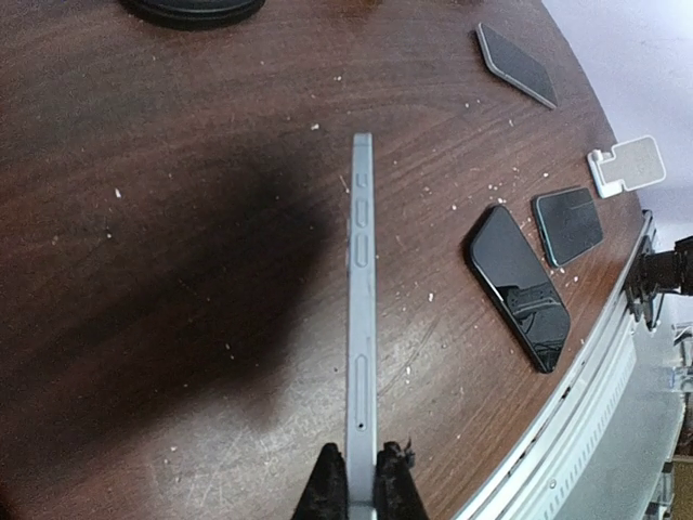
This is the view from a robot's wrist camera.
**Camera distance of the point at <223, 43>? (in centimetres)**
18.8 centimetres

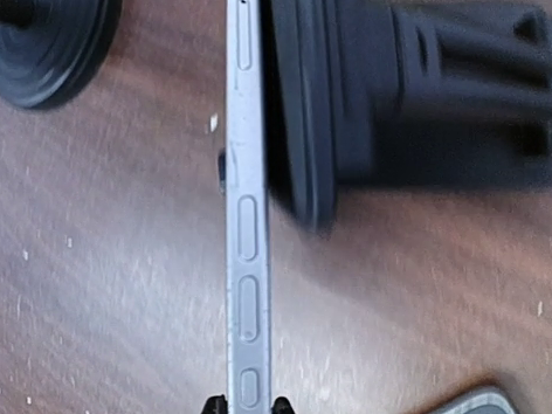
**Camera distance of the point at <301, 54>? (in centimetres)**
6.4 centimetres

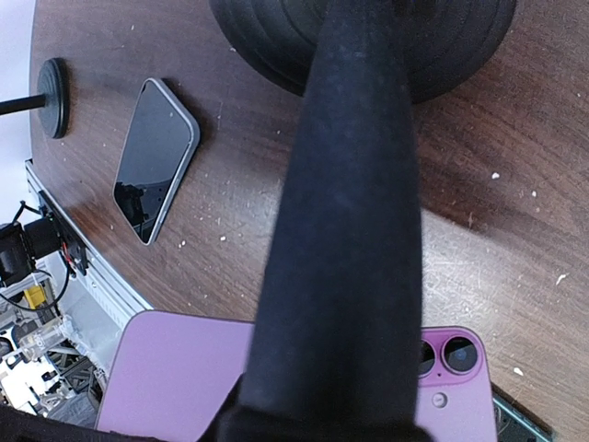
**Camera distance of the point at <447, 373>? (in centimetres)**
9.5 centimetres

